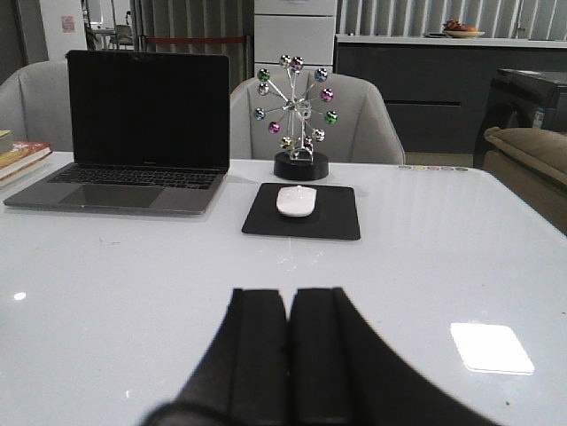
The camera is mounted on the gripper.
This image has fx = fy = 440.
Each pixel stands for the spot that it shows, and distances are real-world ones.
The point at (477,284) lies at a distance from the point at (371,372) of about 47 centimeters.
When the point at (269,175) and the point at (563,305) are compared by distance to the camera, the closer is the point at (563,305).
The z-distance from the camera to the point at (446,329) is 42 centimeters.
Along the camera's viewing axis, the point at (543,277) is 52 centimeters out.
